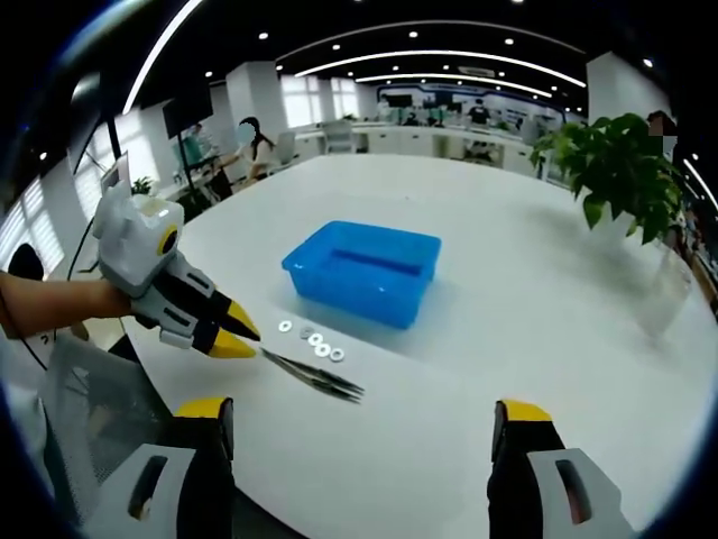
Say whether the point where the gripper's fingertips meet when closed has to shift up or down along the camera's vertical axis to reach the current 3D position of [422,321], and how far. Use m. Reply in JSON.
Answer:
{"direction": "up", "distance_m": 0.024}

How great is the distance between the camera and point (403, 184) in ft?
1.992

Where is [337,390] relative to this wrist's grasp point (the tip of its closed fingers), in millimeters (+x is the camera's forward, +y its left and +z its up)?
(78, 27, -32)

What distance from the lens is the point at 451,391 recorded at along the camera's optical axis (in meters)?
0.189

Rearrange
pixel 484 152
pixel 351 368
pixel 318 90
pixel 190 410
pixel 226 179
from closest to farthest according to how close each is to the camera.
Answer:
pixel 190 410 < pixel 351 368 < pixel 226 179 < pixel 484 152 < pixel 318 90

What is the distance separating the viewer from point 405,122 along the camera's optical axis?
14.541 feet

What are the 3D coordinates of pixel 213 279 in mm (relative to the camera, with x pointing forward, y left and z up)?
(355, 256, 15)

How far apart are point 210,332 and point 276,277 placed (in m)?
0.169

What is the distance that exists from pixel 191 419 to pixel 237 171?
16.658 feet

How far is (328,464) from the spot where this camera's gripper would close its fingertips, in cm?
8.9

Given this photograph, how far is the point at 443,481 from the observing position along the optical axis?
0.130m

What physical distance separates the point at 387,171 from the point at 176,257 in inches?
28.05

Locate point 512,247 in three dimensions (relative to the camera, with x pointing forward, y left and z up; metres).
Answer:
(0.347, -0.259, 0.069)

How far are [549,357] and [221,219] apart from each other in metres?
0.767

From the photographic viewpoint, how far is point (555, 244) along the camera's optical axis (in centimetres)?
35.2

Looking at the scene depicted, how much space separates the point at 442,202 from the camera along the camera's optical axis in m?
0.495

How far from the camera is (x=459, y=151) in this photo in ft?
11.076

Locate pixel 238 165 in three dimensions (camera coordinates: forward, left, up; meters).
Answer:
(3.802, 2.447, 2.421)

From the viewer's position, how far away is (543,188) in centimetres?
62.4

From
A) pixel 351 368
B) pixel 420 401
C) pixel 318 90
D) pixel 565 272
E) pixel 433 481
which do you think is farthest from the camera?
pixel 318 90

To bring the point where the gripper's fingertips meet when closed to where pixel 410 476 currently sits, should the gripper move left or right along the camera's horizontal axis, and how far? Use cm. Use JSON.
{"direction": "right", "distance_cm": 3.3}

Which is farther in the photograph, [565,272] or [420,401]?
[565,272]

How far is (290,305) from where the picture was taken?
29.1 centimetres

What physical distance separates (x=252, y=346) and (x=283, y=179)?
29.88 inches

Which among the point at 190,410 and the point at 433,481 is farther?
the point at 433,481

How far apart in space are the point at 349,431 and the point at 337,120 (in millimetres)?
3172
